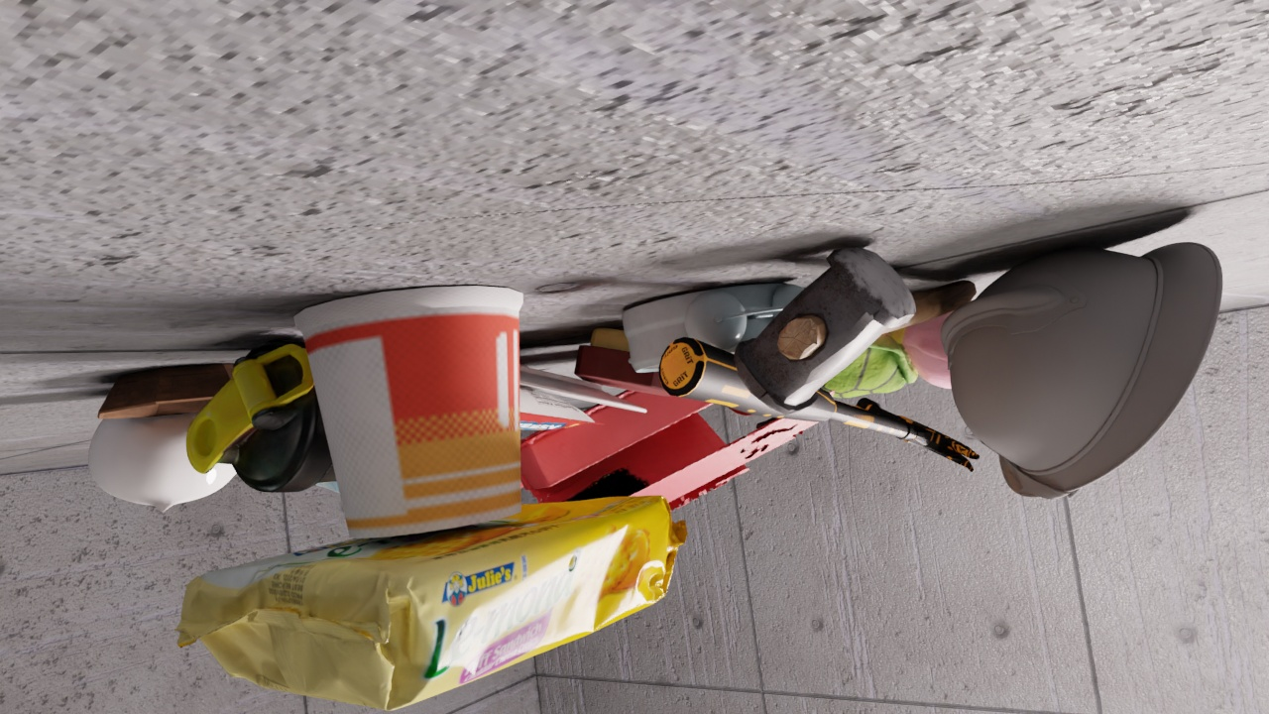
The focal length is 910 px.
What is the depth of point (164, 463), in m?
0.721
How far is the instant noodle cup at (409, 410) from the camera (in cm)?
50.8
